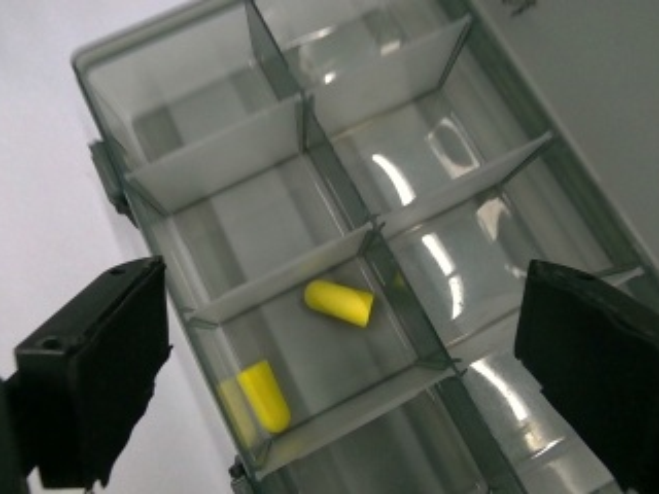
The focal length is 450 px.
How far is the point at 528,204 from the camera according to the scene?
0.18 m

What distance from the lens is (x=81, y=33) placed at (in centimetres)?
19.4

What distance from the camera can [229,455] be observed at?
0.529ft

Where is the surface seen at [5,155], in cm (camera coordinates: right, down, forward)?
(-13.9, -3.9, 18.1)

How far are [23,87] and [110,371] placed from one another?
0.18 metres

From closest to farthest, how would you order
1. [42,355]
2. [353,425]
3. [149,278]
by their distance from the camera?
[42,355] < [149,278] < [353,425]

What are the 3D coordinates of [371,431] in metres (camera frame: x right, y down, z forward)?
(0.015, 0.067, 0.164)

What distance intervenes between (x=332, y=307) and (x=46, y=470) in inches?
4.23

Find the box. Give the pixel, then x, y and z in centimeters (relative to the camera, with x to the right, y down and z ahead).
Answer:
(213,155), at (-3.9, -3.1, 14.9)

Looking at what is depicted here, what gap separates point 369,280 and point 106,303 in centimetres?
11.4

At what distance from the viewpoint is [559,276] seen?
0.292 ft

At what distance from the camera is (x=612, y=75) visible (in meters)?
0.20

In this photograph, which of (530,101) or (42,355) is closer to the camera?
(42,355)

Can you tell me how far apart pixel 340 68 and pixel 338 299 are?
10.1 cm

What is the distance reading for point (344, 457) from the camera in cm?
16.1

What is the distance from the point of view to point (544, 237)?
18.0cm

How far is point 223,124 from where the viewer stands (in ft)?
0.61

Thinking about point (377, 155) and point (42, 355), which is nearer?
point (42, 355)
